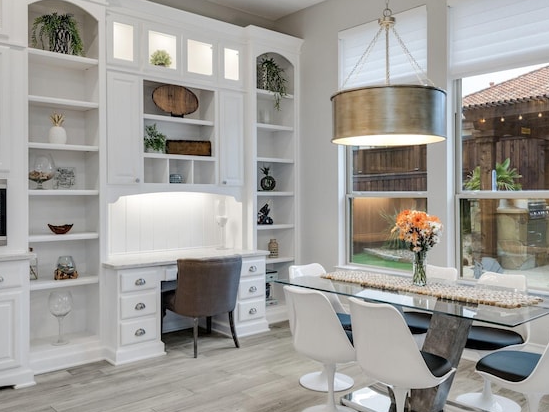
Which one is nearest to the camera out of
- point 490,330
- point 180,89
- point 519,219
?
point 490,330

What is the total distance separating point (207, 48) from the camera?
509 cm

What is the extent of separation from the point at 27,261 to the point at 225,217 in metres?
2.00

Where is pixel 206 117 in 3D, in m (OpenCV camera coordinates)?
(-0.68, -0.88, 5.18)

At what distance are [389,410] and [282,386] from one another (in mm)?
824

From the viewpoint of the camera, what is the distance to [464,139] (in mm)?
4455

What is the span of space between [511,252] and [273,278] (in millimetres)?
2483

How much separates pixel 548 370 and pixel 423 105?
141 centimetres

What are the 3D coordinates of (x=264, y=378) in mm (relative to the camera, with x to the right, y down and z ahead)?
(-74, 1275, 3841)

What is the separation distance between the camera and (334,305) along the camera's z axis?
3.74m

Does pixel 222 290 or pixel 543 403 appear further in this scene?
pixel 222 290

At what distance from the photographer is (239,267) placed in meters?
4.46

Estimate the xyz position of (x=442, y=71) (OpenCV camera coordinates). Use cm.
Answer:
(145, -116, 446)

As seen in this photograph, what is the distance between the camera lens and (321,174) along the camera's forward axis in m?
5.54

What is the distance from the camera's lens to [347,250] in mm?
5471

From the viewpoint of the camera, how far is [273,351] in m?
4.48

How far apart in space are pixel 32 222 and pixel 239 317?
199cm

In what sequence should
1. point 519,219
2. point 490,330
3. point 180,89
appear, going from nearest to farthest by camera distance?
point 490,330
point 519,219
point 180,89

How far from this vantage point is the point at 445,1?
4.43 meters

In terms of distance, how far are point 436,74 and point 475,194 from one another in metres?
1.10

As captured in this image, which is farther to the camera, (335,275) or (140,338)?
(140,338)

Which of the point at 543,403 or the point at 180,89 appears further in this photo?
the point at 180,89

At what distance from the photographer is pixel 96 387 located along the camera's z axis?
3.67 m
